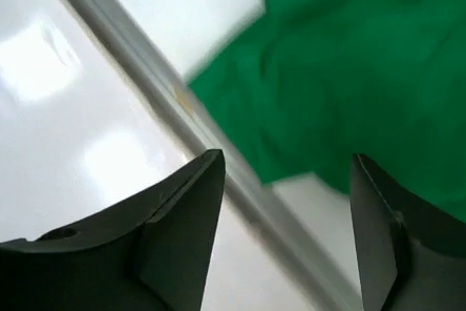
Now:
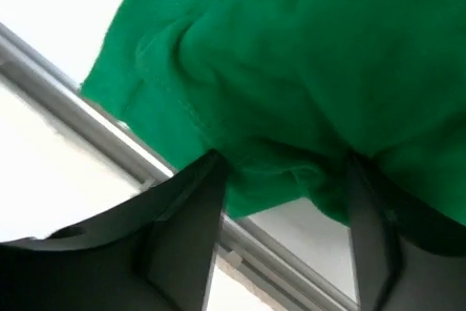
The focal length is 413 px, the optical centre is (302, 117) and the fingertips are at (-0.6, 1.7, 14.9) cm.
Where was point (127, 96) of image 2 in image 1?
[215, 89]
